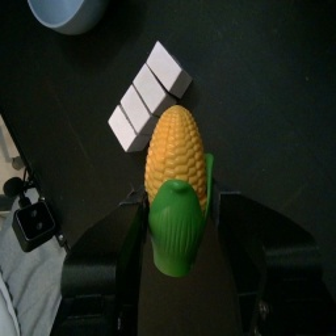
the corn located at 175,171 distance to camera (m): 0.10
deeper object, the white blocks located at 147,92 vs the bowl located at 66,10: bowl
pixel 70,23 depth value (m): 0.23
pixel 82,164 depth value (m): 0.29
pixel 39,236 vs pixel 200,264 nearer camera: pixel 200,264
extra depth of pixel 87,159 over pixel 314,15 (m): 0.12
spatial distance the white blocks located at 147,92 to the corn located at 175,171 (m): 0.12
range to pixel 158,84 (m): 0.20
